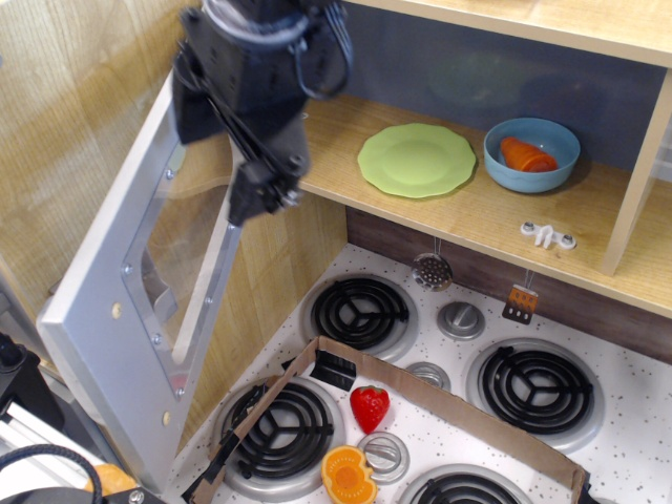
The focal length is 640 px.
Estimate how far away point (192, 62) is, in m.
0.30
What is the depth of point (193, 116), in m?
0.32
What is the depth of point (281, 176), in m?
0.28
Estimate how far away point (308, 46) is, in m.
0.26
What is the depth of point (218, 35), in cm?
25.2
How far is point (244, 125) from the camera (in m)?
0.27
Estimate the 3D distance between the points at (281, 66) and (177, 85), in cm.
6.9
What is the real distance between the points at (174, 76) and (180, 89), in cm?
0.7
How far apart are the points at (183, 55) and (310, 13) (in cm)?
9.2
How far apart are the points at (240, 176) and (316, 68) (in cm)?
5.7
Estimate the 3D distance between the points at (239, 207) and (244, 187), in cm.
1.7
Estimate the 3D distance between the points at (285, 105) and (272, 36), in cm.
4.8
